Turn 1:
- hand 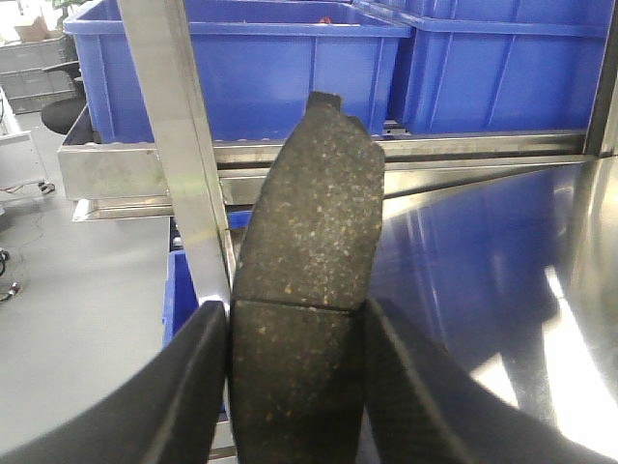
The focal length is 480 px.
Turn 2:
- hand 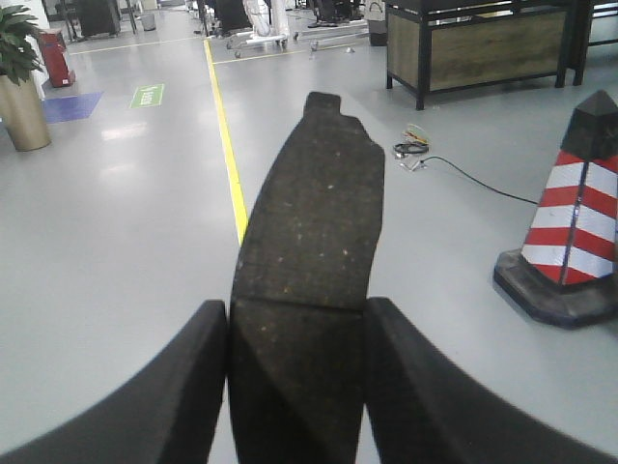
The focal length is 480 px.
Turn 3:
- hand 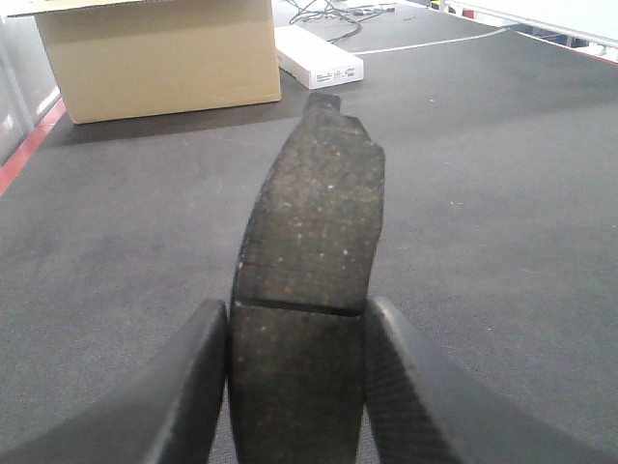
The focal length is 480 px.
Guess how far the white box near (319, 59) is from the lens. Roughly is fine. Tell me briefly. 1.13 m, roughly.
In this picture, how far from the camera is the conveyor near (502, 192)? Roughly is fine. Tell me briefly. Maybe 0.62 m.
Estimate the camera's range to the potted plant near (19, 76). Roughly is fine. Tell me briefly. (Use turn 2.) Looks like 3.11 m.
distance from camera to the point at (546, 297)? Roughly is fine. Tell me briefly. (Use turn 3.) Estimated at 0.45 m.
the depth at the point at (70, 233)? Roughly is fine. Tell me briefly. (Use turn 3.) It's about 0.63 m away.
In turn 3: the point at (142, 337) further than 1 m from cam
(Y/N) N
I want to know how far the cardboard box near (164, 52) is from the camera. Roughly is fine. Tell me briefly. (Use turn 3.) It's about 0.94 m away.
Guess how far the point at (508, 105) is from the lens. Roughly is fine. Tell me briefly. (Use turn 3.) Its depth is about 0.90 m.
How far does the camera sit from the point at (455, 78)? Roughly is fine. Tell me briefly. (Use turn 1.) Estimated at 0.71 m.
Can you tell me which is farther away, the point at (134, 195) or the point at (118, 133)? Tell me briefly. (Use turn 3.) The farther one is the point at (118, 133).
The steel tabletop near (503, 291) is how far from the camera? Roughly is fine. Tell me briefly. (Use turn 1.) Maybe 0.47 m.
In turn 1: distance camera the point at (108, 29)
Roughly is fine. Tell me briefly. The depth is 0.56 m.
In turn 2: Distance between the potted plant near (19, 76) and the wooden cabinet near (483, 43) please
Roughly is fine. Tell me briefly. Roughly 3.05 m.
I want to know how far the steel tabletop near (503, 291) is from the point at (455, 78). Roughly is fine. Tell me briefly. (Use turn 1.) Roughly 0.37 m in a straight line.
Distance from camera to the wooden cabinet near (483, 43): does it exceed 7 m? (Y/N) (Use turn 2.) N
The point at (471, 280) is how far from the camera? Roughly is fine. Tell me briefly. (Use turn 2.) The camera is 1.68 m from the point at (471, 280).
